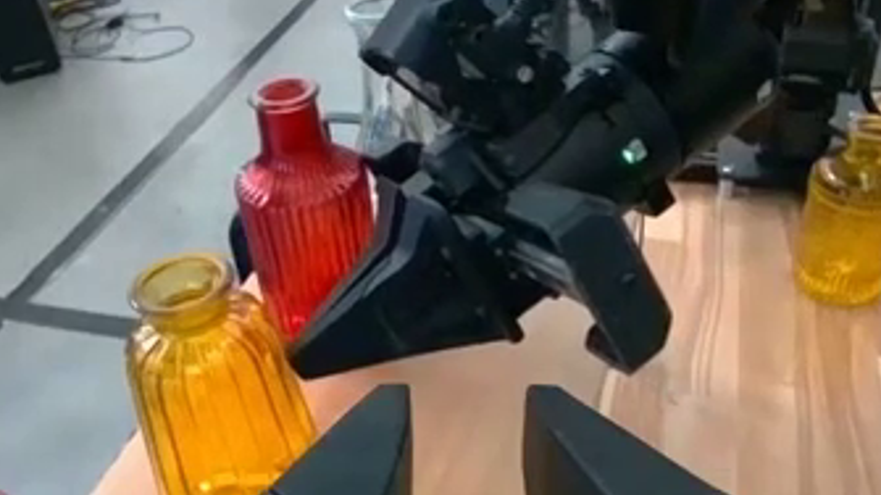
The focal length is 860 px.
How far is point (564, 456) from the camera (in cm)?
8.5
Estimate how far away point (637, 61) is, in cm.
29.9
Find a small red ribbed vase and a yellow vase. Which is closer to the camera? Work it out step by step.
Small red ribbed vase: pixel (303, 185), depth ≈ 36.1 cm
Yellow vase: pixel (858, 198), depth ≈ 56.9 cm
Compare the depths: 36.1 < 56.9
Answer: small red ribbed vase
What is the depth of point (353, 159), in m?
0.38
